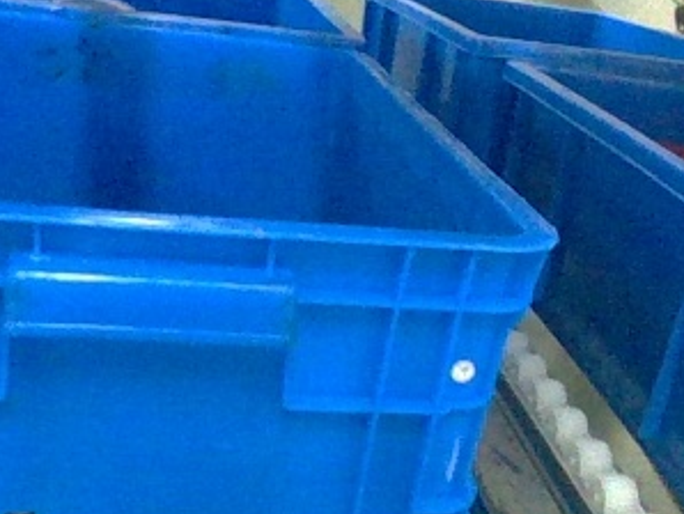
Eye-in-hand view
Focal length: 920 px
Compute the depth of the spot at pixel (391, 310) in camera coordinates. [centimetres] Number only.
36.0
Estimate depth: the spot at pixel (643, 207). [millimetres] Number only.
564
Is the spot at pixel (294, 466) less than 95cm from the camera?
yes
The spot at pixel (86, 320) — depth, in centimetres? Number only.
32.6
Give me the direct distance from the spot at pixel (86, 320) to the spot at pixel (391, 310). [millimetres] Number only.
116
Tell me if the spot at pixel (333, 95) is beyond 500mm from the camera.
yes
